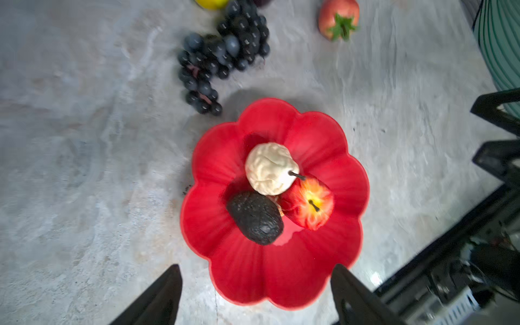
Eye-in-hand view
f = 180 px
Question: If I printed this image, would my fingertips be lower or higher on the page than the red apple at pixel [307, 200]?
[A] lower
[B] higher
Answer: A

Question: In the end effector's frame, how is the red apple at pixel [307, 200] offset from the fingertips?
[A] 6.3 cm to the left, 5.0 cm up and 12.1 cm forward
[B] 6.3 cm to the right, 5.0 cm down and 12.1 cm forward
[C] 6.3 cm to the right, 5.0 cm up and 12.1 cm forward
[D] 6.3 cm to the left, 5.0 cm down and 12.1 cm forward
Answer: B

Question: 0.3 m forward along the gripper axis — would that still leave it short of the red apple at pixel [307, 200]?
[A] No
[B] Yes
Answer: A

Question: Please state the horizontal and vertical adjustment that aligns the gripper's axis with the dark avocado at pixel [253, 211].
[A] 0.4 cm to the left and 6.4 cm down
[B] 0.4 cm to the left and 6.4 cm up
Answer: A

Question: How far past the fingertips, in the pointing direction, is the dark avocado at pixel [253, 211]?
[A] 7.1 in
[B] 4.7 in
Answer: B

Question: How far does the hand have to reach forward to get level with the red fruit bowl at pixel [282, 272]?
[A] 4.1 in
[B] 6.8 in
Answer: A

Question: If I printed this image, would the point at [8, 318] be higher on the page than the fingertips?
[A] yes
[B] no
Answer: B

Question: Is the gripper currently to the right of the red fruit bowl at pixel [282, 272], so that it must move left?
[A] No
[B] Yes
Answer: A

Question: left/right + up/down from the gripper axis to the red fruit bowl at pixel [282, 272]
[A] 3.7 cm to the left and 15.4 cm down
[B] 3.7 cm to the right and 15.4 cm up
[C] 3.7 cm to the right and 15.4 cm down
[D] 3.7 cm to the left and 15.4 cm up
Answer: C

